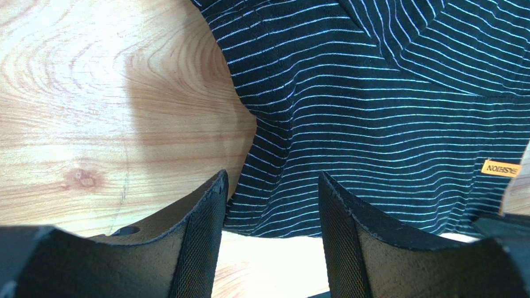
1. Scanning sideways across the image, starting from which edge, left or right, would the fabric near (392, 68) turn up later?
left
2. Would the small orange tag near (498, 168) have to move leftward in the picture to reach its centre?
yes
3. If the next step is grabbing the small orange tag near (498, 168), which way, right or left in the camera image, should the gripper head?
right
